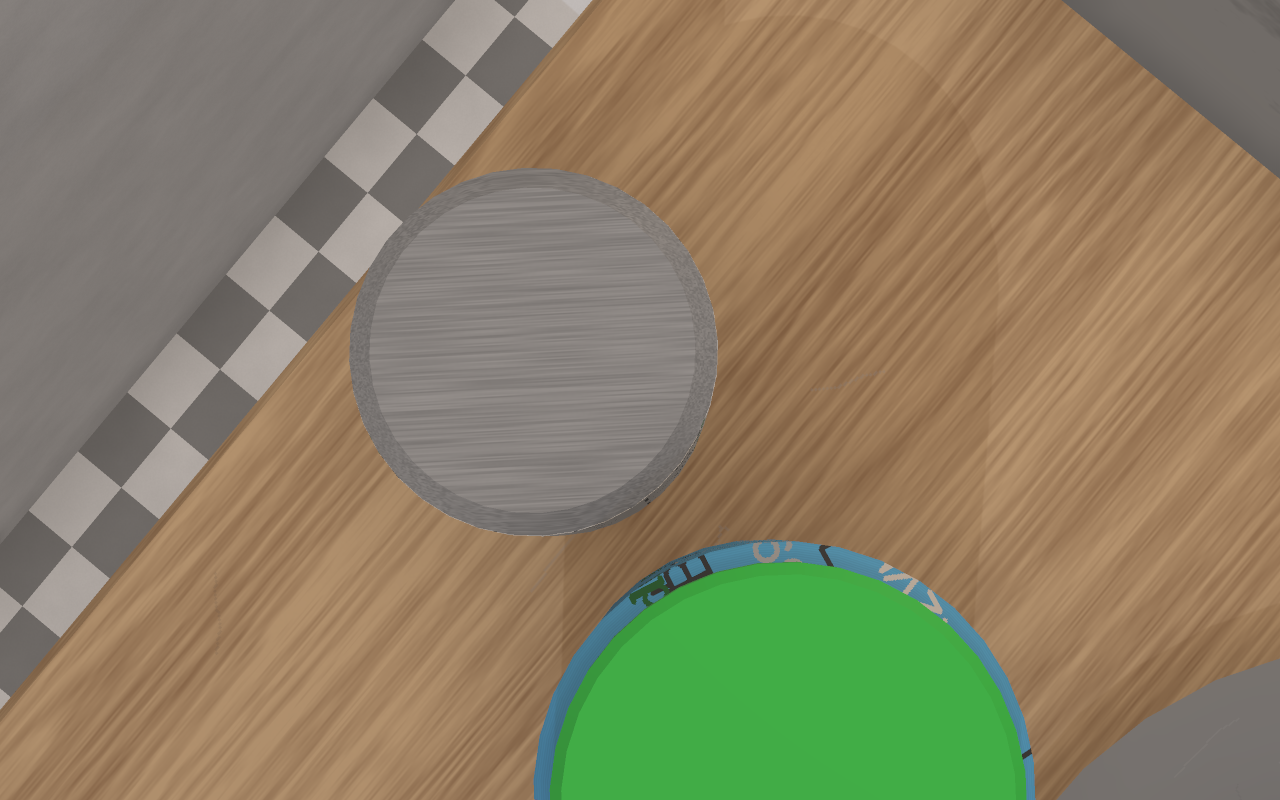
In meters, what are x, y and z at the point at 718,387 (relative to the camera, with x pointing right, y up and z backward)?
(0.017, 0.003, -0.681)

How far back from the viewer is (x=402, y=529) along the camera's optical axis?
0.681 metres

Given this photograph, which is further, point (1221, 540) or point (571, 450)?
point (1221, 540)

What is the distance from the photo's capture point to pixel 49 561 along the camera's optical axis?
1.458 meters

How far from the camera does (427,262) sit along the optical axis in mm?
561

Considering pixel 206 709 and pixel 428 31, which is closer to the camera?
pixel 206 709

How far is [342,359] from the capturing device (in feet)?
2.239

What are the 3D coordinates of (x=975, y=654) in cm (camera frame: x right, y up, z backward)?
(5.6, -4.3, -52.9)

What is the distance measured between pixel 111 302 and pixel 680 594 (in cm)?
79.1

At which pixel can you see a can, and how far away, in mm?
(534, 353), 560 mm

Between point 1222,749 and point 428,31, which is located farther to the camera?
point 428,31

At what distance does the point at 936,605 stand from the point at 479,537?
0.525 feet

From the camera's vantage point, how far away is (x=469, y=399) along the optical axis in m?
0.559

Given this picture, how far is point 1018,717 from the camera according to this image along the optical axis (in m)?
0.545

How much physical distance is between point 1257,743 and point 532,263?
206mm

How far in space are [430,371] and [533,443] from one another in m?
0.022

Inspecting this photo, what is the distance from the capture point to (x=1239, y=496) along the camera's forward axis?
67.9cm

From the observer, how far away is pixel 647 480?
0.561m
